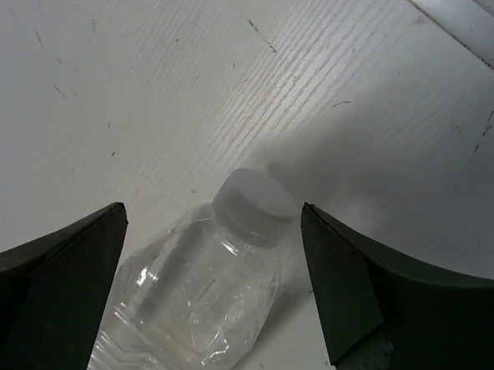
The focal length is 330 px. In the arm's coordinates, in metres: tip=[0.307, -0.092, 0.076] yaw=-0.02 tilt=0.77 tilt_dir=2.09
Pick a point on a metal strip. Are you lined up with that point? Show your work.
Metal strip: at (452, 8)
Where the gripper would land if lowered straight down: (262, 180)
Gap right in the picture ~ 0.087 m
Gap up in the picture ~ 0.091 m
Picture right, in the arm's axes = (cos(yaw), sin(yaw)) = (cos(-0.02), sin(-0.02)) = (1.000, -0.020)
Picture up, in the arm's axes = (-sin(yaw), cos(yaw)) = (0.020, 1.000)
Move = gap right * picture right + gap up * picture up = 0.087 * (1.000, -0.020) + 0.091 * (0.020, 1.000) = (0.089, 0.089) m
Target = tip + move = (0.307, -0.092) + (0.089, 0.089) = (0.396, -0.003) m
Distance to move = sqrt(0.089**2 + 0.089**2) = 0.126 m
Lined up (within 0.02 m)? 0.126 >= 0.02, so no
